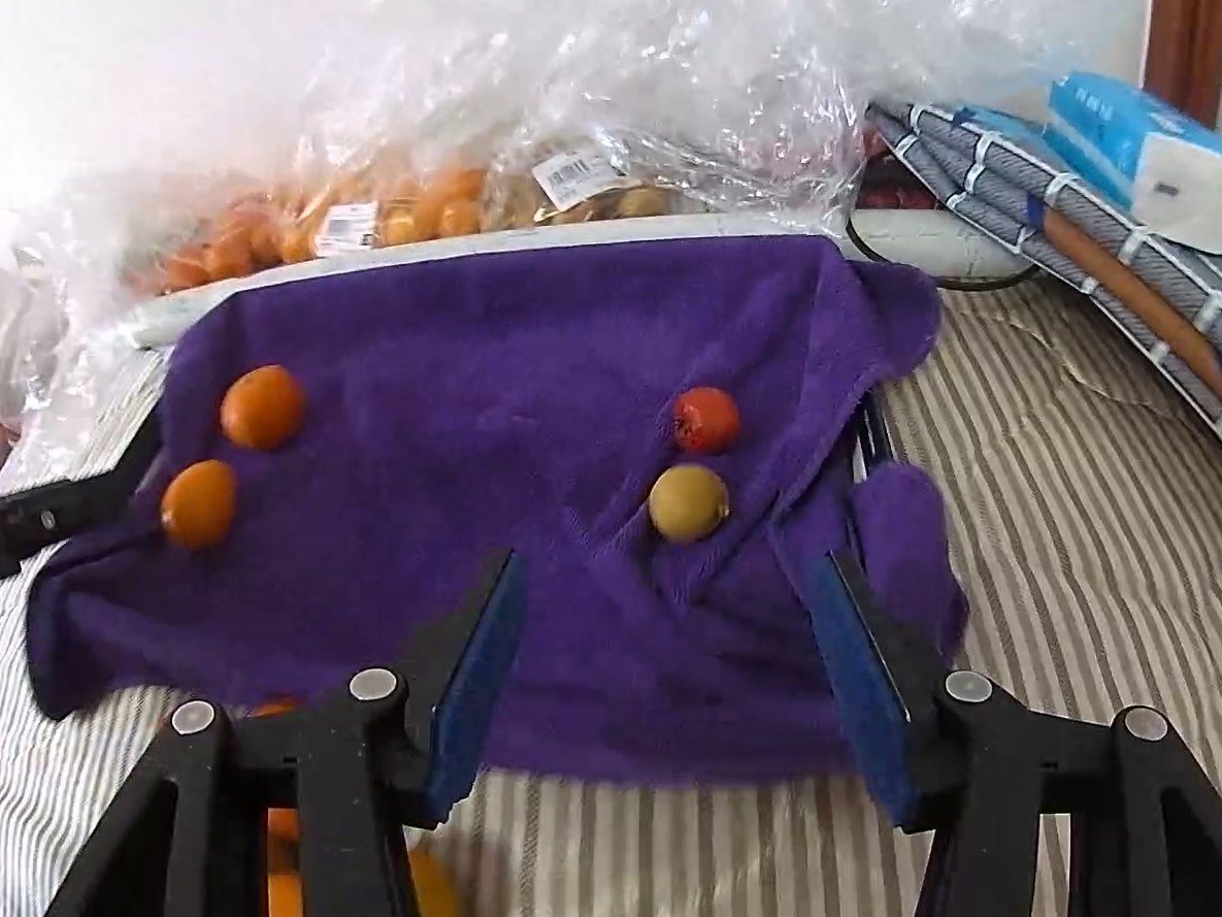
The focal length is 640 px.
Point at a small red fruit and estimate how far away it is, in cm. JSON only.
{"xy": [704, 417], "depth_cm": 21.7}
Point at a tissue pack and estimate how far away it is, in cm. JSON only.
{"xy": [1152, 163], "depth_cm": 23.1}
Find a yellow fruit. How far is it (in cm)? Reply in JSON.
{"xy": [685, 504], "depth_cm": 19.1}
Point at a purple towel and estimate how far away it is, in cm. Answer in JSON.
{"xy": [490, 358], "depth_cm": 27.5}
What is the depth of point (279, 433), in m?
0.25
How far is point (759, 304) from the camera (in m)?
0.26
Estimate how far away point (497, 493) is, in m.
0.22
